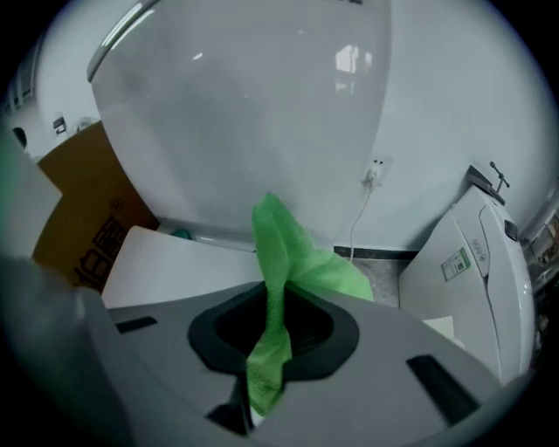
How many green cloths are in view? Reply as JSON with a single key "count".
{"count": 1}
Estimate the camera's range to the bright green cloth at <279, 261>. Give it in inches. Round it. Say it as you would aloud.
four inches
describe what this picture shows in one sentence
A wide-angle view over a grey surface with a black gripper holding a green cloth, with a large glossy pale panel behind it, a cardboard box on the left and a white appliance-like unit on the right.
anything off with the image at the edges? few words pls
Dark vignetting in the corners
